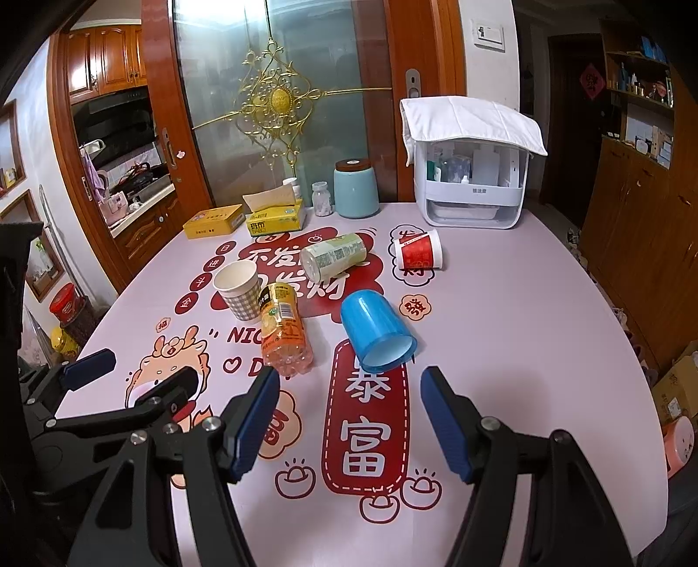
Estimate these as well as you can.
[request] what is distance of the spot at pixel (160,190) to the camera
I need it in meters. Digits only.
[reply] 1.380
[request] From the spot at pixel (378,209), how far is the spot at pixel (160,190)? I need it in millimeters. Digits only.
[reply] 1636
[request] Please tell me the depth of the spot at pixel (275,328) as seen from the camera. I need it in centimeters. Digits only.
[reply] 31.4
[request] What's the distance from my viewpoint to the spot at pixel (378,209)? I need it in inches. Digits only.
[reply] 25.6
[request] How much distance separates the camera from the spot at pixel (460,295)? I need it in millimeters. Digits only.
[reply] 412
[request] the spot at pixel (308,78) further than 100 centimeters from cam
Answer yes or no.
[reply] No
